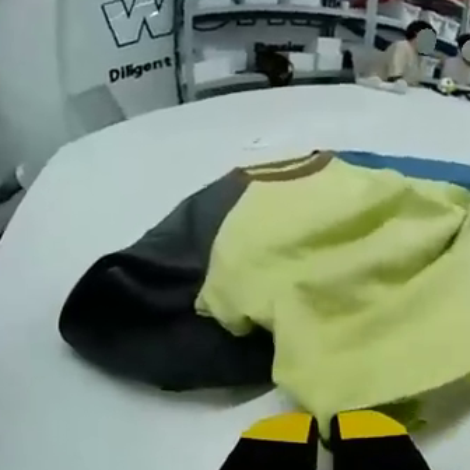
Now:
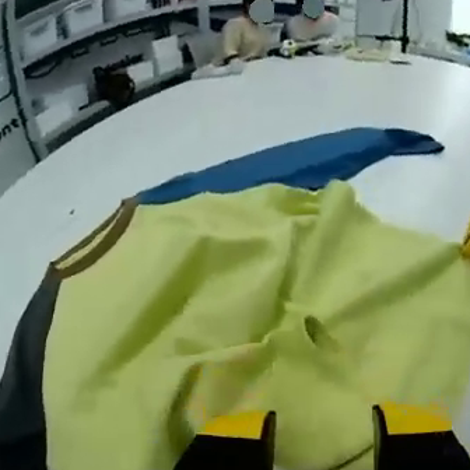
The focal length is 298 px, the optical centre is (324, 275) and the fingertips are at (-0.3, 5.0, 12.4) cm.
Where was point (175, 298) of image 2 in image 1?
[355, 229]
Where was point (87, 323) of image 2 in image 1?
[268, 219]
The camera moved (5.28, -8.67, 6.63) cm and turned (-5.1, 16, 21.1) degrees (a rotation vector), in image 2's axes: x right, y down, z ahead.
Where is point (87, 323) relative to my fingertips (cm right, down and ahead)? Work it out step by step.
In image 1: (268, 219)
Lens distortion: too large to triangulate
Estimated depth ≈ 18.1 cm
Right of the camera ≈ -19.1 cm
Down from the camera ≈ 3.9 cm
From the fingertips = (right, down, depth) − fingertips = (-19.1, 3.9, 18.1) − (-0.3, 5.0, 12.4) = (-18.8, -1.1, 5.7) cm
Between the fingers? no
